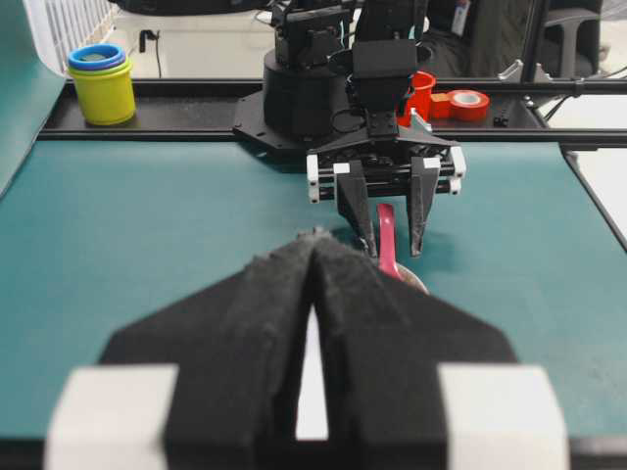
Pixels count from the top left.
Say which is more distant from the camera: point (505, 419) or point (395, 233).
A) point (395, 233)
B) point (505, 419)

A)

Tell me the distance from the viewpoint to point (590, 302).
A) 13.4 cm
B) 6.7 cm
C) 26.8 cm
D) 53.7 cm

D)

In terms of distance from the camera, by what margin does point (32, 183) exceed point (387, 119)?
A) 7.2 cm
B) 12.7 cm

B)

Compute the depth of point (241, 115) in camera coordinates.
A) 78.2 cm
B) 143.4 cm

A)

